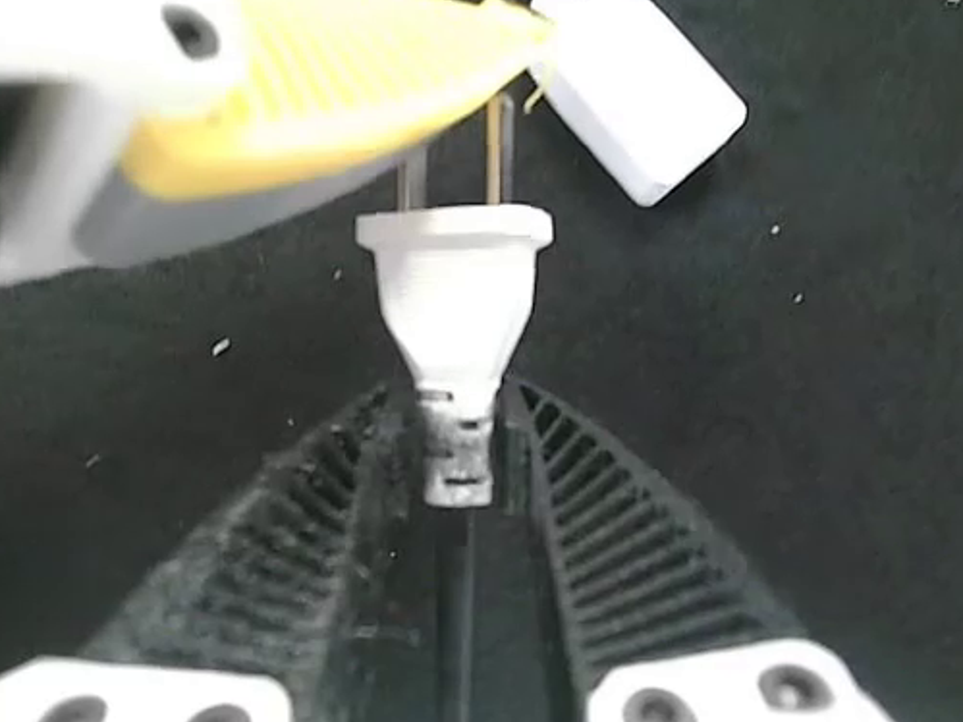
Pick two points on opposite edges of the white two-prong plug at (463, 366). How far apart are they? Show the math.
Physical size ~ 4.3 cm
Opposite edges: (452, 208), (474, 506)
Size in the image = sqrt((474 - 452)**2 + (506 - 208)**2) = 299 px
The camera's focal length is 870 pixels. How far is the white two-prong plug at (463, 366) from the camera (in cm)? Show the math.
Distance from the camera = focal length * physical size / size in the image = 870 * 4.3 / 299 = 12.5 cm
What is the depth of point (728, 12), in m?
0.23
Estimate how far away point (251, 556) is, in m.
0.09
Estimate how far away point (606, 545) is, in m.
0.10
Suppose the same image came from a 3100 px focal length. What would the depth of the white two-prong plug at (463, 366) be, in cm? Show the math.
Distance from the camera = focal length * physical size / size in the image = 3100 * 4.3 / 299 = 44.6 cm
